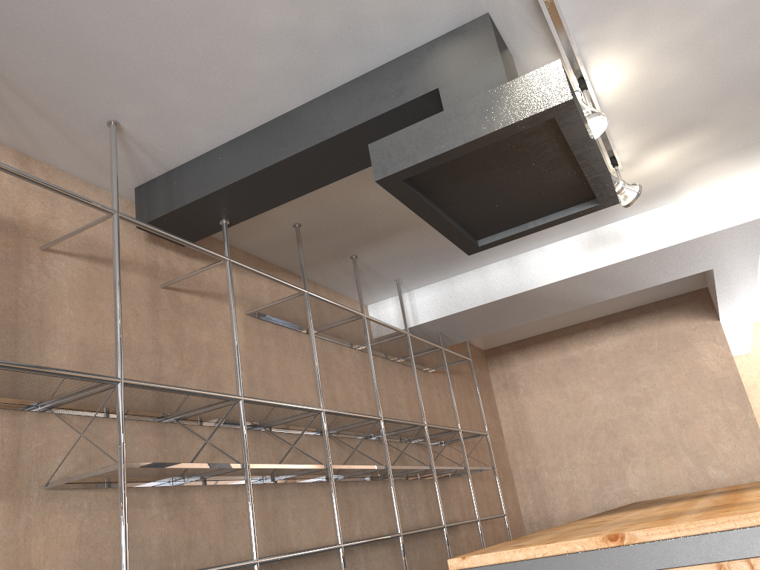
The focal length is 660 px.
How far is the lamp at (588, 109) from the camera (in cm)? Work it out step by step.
Edge pixels: (579, 77), (602, 134)
Actual span ≈ 23.2 cm
Span in the image = √((602 - 579)² + (134 - 77)²) = 61 px
Distance from the camera = focal length · actual span / span in the image = 660 · 23.2 / 61 = 251.0 cm
